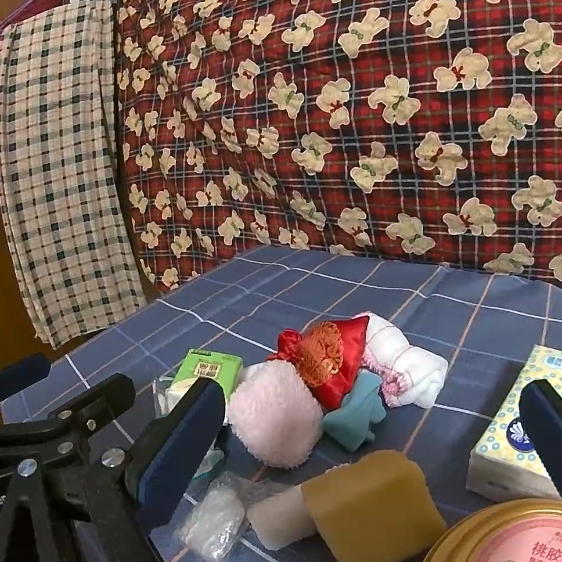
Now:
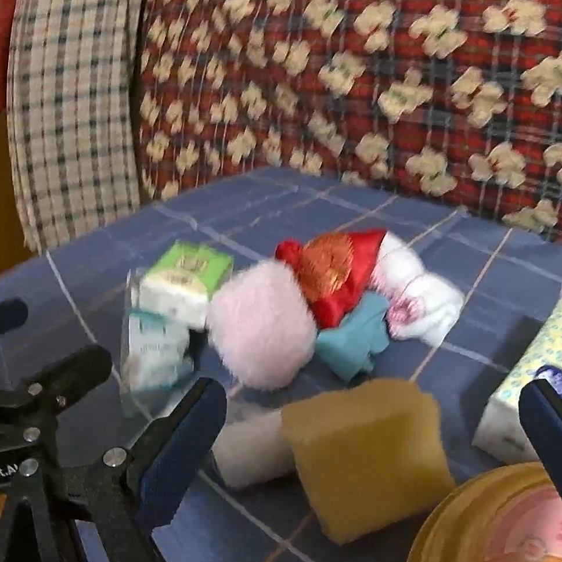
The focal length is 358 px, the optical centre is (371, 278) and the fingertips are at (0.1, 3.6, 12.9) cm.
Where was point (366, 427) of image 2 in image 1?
[369, 492]
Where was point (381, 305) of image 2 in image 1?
[375, 382]
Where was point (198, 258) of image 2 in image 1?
[212, 364]
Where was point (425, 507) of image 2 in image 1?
[425, 546]
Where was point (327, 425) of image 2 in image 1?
[338, 494]
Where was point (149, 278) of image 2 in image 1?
[174, 387]
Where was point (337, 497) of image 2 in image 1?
[353, 547]
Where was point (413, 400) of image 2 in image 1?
[404, 469]
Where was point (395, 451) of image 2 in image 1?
[394, 509]
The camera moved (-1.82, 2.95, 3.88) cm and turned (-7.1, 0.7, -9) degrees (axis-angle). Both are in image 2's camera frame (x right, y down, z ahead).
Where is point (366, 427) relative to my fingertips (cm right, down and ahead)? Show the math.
In image 1: (369, 492)
Lens distortion: too large to triangulate
Depth ≈ 13.1 cm
Right of the camera ≈ -0.2 cm
Down from the camera ≈ 5.8 cm
Offset = (right, down, depth) − fingertips = (-0.2, 5.8, 13.1) − (0.1, 3.6, 12.9) = (-0.3, 2.2, 0.2) cm
Between the fingers? no
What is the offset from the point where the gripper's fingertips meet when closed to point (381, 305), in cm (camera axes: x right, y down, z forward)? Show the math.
In image 1: (375, 382)
Lens distortion: too large to triangulate
Depth ≈ 25.0 cm
Right of the camera = (x − centre x) × depth / focal length = (381 − 371) × 25.0 / 358 = 0.7 cm
Down from the camera = (y − centre y) × depth / focal length = (305 − 278) × 25.0 / 358 = 1.9 cm
Offset = (right, down, depth) − fingertips = (0.7, 1.9, 25.0) − (0.1, 3.6, 12.9) = (0.6, -1.7, 12.1) cm
Between the fingers? no
